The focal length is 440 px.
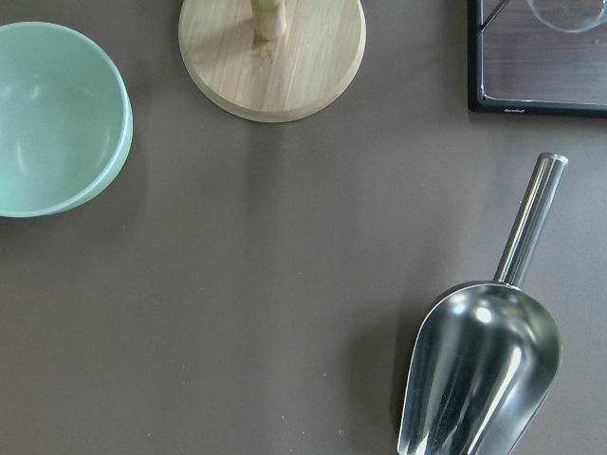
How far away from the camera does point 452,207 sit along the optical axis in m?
0.35

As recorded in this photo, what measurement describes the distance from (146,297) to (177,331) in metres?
0.04

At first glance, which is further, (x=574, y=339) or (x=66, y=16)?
(x=66, y=16)

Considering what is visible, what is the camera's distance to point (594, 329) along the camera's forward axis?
0.34m

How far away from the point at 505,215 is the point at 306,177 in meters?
0.16

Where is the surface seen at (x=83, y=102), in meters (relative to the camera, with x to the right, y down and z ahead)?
(-0.169, -0.094, 0.335)

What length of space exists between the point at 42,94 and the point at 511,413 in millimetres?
415

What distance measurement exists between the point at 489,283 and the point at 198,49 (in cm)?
28.0

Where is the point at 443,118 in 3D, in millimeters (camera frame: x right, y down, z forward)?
(112, -88, 356)

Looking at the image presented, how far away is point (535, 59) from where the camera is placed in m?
0.36

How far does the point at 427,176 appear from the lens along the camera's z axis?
350 millimetres

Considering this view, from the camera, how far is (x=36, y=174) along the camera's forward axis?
0.33 metres

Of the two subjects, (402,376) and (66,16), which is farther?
(66,16)

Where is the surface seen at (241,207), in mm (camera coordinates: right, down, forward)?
(-50, -15, 344)

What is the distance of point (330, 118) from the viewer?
0.35m

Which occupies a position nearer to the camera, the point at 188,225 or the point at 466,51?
the point at 188,225

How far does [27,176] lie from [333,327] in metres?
0.26

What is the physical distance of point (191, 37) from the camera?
346 millimetres

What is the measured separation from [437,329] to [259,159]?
0.606 feet

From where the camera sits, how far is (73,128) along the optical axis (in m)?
0.34

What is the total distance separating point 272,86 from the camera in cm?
34.4
